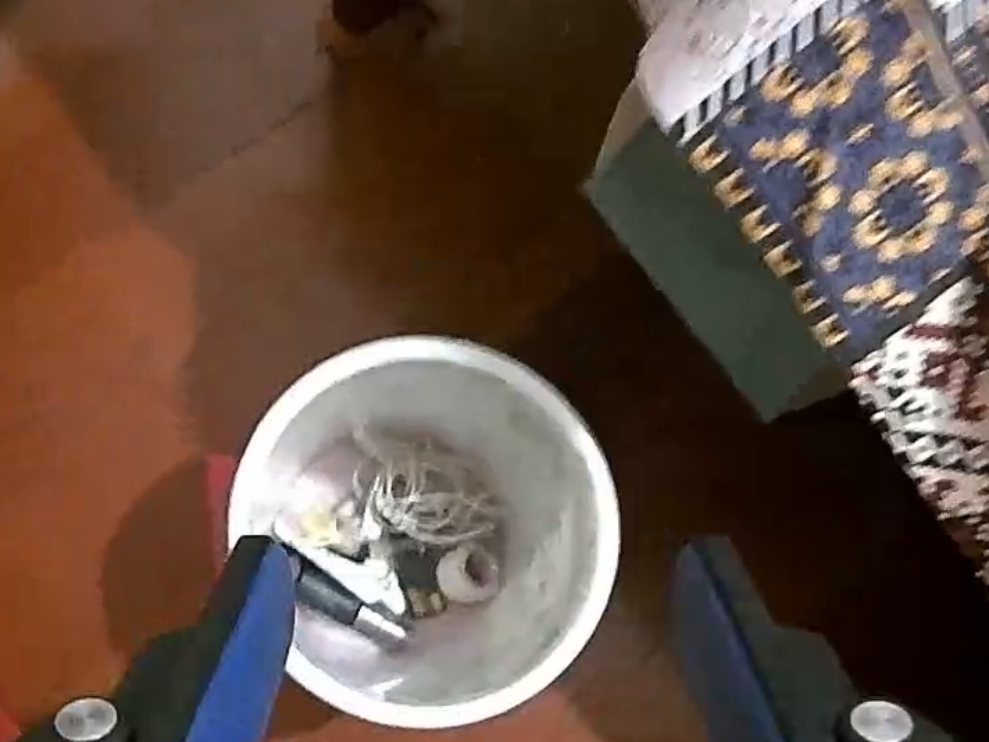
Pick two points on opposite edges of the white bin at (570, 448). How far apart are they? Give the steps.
Actual size ≈ 18.9 cm
Edge pixels: (349, 347), (506, 712)
Size in pixels = √((506 - 349)² + (712 - 347)²) = 397 px
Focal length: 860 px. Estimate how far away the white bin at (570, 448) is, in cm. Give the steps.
Depth = focal length · actual size / size in pixels = 860 · 18.9 / 397 = 40.9 cm
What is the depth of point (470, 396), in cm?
44.6
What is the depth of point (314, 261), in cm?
61.1
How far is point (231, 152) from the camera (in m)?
0.619
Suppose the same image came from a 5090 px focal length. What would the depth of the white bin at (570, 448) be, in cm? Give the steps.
Depth = focal length · actual size / size in pixels = 5090 · 18.9 / 397 = 242.3 cm
